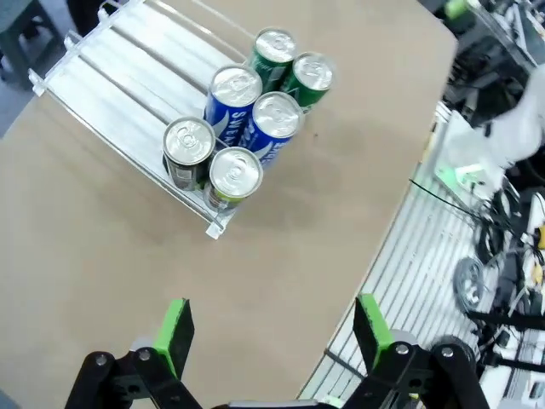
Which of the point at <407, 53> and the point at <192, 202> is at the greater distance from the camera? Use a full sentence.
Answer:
Ranking the point at <407, 53> and the point at <192, 202> by depth, the farther comes out as the point at <407, 53>.
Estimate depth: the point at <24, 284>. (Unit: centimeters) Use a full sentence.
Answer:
The camera is separated from the point at <24, 284> by 31.6 cm.
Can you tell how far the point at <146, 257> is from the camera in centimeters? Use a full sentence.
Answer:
The picture puts the point at <146, 257> at a depth of 37.5 cm.
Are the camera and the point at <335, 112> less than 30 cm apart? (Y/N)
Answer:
N
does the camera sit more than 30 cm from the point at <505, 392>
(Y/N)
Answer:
Y
